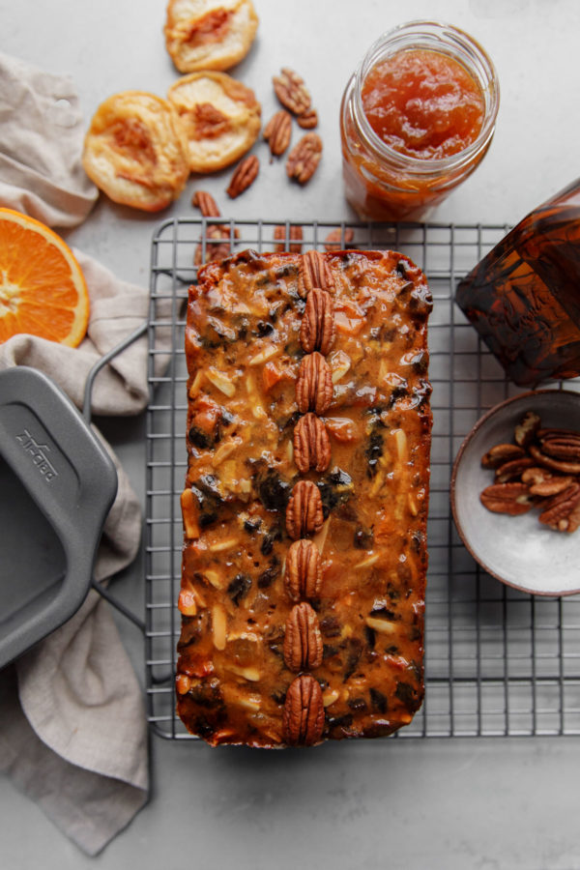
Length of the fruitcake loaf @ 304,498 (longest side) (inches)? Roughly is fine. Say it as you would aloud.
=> eight inches
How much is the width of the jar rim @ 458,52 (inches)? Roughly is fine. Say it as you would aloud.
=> three inches
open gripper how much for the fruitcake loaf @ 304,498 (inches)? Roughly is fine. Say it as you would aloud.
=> four inches
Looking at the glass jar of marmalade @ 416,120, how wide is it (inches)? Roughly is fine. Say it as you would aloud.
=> three inches
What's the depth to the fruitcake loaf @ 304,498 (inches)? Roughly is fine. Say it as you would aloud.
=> sixteen inches
